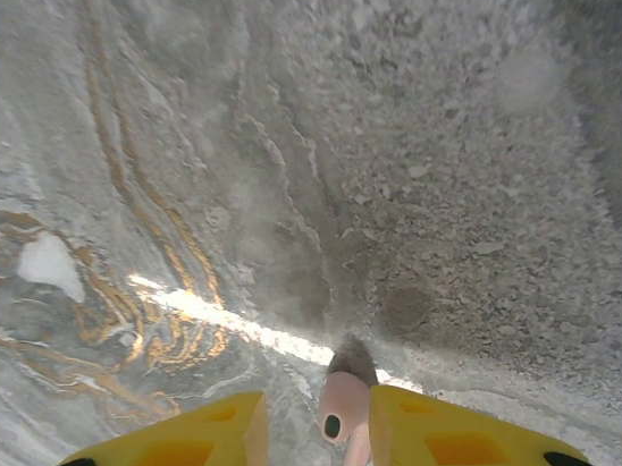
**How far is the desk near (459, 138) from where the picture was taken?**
0.093 m.

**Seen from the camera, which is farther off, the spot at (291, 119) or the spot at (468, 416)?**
Looks like the spot at (291, 119).

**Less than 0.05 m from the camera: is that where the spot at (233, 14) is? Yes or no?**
No

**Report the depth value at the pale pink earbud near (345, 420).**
The pale pink earbud near (345, 420) sits about 0.100 m away.

